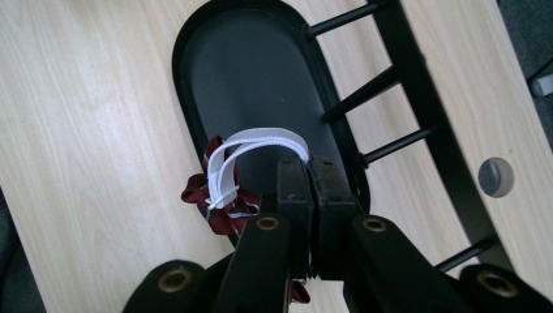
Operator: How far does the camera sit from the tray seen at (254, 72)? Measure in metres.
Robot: Roughly 0.315 m from the viewpoint.
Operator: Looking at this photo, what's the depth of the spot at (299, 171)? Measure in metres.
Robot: That's 0.095 m.
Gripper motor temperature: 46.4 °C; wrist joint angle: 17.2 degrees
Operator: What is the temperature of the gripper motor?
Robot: The gripper motor is at 46.4 °C.
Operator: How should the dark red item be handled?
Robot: Grip it gently by the white band.
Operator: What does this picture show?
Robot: A black gripper is over a pale wooden table, by a dark red item with a white band, a black oval tray and a black frame with bars.
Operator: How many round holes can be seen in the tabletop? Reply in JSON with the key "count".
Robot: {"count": 1}
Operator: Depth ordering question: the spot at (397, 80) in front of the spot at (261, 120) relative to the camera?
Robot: Yes.
